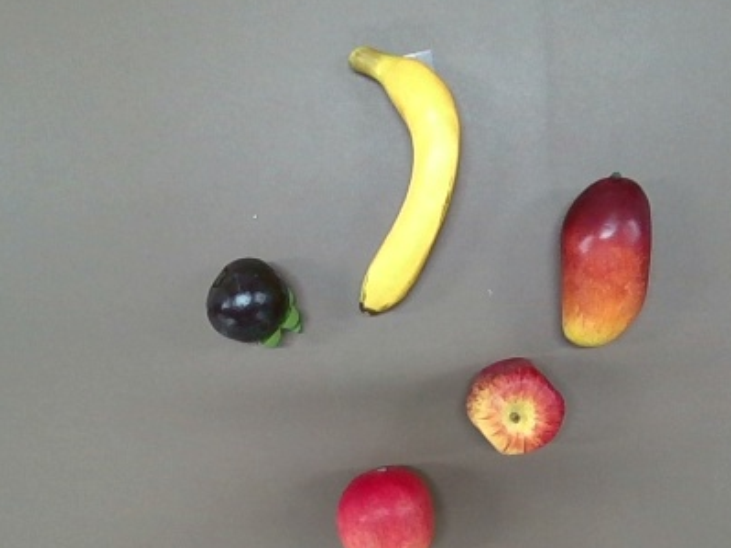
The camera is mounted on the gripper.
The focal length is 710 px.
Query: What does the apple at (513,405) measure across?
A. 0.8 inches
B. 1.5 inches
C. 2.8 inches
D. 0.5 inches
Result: C
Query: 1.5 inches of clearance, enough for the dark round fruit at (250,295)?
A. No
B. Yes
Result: A
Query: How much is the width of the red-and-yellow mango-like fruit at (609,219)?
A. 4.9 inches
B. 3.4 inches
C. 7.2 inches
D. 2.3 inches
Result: D
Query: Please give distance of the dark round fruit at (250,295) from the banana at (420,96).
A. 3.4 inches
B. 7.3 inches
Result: B
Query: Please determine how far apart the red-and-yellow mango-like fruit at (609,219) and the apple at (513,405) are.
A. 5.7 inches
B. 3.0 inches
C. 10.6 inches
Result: A
